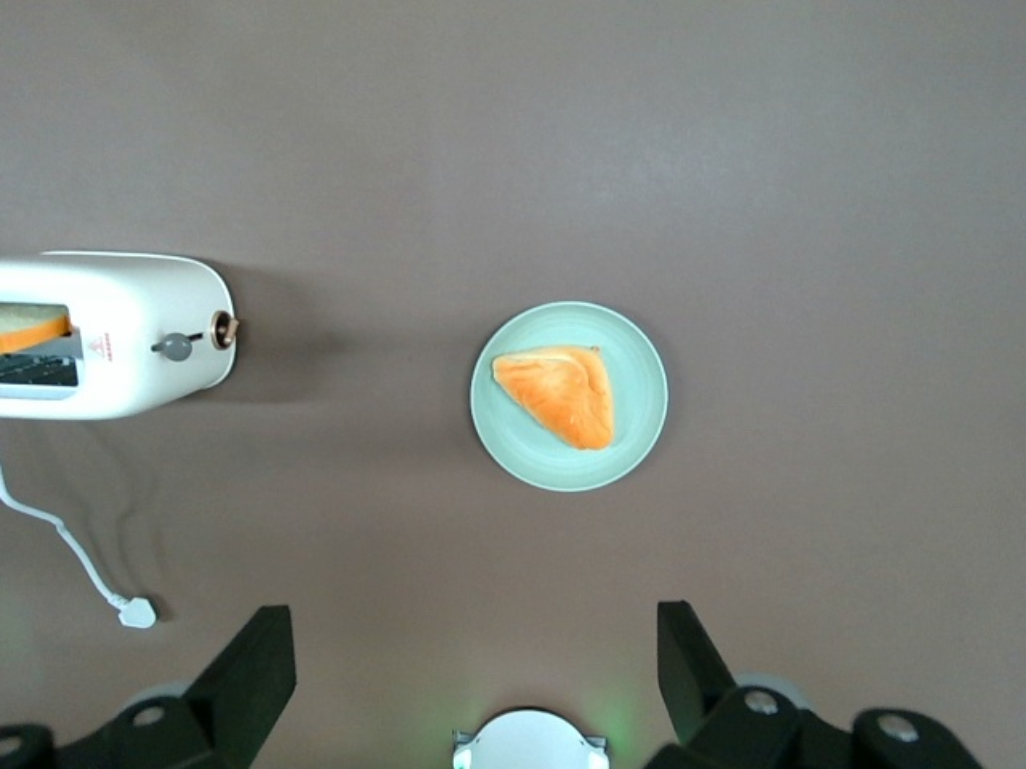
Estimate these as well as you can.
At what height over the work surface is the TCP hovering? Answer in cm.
49.3 cm
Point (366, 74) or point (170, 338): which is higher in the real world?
Point (170, 338)
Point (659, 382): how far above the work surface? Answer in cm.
1.6 cm
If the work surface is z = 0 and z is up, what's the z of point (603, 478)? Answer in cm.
1.7 cm
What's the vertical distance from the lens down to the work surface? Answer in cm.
63.1 cm
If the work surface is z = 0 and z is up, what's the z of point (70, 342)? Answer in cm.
15.4 cm
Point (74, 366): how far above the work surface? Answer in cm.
14.7 cm
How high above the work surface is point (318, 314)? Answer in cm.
0.0 cm
